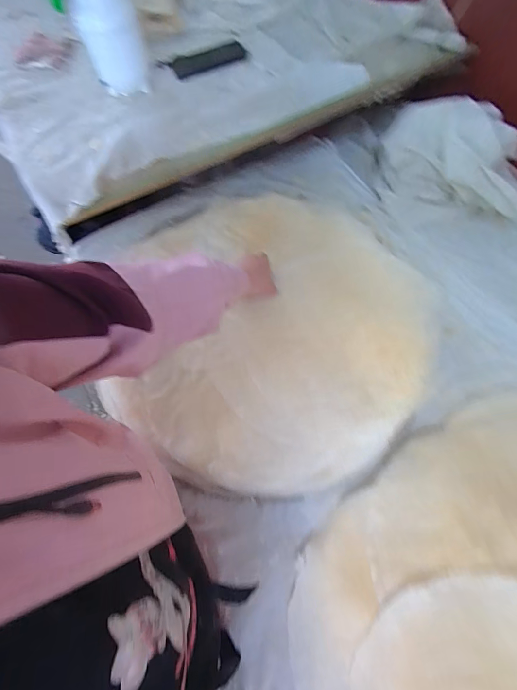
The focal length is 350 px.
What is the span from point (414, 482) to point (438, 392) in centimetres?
16.7

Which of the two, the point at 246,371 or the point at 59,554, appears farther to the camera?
the point at 246,371

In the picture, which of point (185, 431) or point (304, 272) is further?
point (304, 272)

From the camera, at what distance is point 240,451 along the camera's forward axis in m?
0.556

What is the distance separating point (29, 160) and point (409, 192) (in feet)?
2.545

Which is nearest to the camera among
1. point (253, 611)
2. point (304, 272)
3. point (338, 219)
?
point (253, 611)

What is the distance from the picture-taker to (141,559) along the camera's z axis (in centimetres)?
25.6

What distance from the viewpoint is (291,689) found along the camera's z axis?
1.475 feet

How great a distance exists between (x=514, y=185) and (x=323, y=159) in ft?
1.360

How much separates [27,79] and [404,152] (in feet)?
2.878

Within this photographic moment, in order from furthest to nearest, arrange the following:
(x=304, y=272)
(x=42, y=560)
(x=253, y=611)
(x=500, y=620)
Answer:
(x=304, y=272) → (x=253, y=611) → (x=500, y=620) → (x=42, y=560)

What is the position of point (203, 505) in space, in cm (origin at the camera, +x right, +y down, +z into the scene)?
(-8.8, 25.6, 55.5)

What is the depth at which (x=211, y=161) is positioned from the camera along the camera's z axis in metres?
0.697

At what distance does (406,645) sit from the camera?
1.442 ft

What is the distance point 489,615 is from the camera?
16.95 inches

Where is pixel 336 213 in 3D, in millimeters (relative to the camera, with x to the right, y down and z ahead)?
(169, -284, 755)

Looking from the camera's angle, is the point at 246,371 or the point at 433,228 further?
the point at 433,228

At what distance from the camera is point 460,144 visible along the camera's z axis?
673 mm

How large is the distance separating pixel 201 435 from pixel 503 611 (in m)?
0.454

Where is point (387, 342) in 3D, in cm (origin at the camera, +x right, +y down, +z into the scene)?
(21.3, -0.4, 57.5)

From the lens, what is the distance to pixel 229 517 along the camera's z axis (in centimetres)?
54.6

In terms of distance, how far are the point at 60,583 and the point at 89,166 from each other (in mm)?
678

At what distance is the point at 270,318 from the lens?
2.040ft
